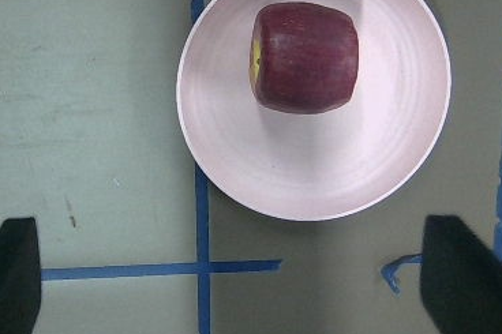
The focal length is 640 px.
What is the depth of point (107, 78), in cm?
47.7
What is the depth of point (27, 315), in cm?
13.5
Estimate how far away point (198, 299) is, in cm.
51.7
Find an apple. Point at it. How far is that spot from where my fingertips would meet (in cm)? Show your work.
Where the fingertips would meet: at (229, 233), depth ≈ 15.9 cm
Apple: at (303, 42), depth ≈ 39.8 cm
Ahead = object depth − fingertip depth = 39.8 − 15.9 = 23.9 cm
Right of the fingertips ≈ 6.4 cm
Down from the fingertips ≈ -6.1 cm
Straight-line distance = √(ahead² + right² + down²) = √(23.9² + 6.4² + (-6.1)²) = 25.5 cm
